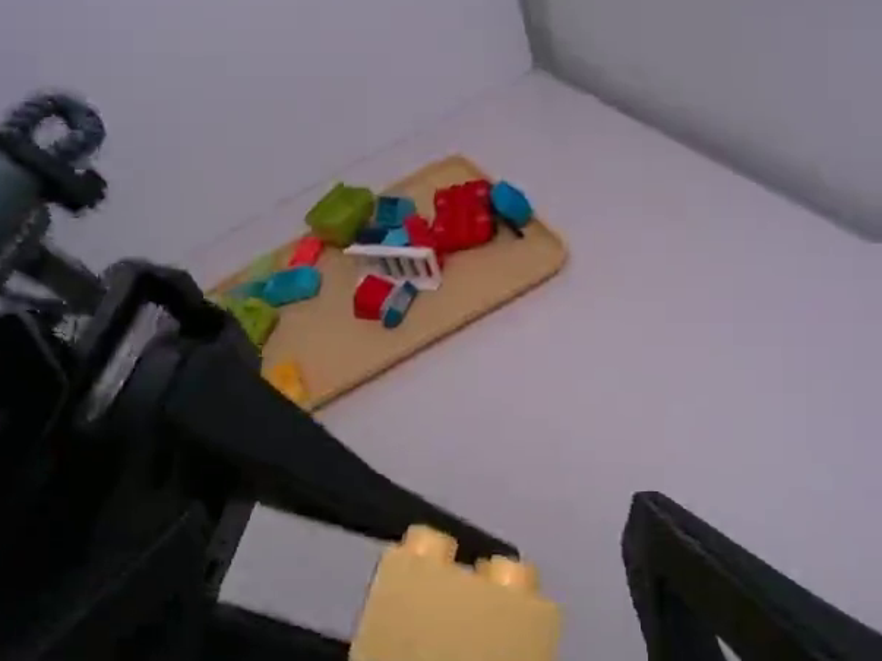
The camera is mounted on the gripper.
Would pulling the small yellow block seen at column 285, row 376 to the right bring it closer to the centre of the photo?
yes

If the camera pans right, does the small yellow block seen at column 285, row 376 leave the frame later or earlier than whatever is at the centre right now?
earlier

To focus on the pale yellow block seen at column 435, row 609 instead of the small yellow block seen at column 285, row 376, should a photographer set the lens farther or nearer?
nearer

